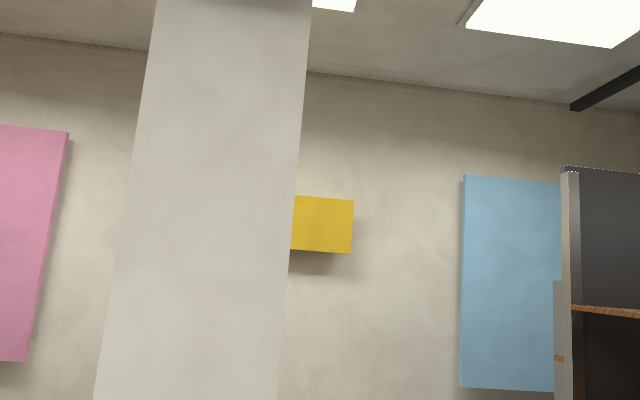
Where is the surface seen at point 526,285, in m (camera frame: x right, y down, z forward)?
(1.790, 0.741, 3.654)

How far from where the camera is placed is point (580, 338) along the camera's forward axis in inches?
64.32

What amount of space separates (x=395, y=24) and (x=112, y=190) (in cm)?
262.0

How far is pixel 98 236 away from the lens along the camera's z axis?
345.1 cm

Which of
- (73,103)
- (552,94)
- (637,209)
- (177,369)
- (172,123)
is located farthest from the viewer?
(552,94)

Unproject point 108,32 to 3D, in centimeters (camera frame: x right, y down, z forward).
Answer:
(-175.6, -139.1, 350.1)

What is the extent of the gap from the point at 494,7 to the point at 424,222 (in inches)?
70.85

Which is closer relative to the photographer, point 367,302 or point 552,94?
point 367,302

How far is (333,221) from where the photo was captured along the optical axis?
3.501 m

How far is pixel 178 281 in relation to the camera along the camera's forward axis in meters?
1.078

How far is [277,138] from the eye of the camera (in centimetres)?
116.8

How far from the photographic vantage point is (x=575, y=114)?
13.510 ft

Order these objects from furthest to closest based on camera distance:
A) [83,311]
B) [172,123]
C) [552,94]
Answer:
1. [552,94]
2. [83,311]
3. [172,123]

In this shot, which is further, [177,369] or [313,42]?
[313,42]

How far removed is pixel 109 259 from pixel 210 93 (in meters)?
2.778

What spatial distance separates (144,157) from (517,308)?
345.8 cm

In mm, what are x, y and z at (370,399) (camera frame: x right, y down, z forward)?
(416, 1644, 3474)

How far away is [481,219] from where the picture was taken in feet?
12.167

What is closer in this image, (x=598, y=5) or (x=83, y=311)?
(x=598, y=5)

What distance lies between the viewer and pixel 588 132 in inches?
161.46

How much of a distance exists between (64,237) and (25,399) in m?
1.241

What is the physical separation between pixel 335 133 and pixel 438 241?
1.337 metres

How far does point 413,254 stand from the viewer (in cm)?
371.3
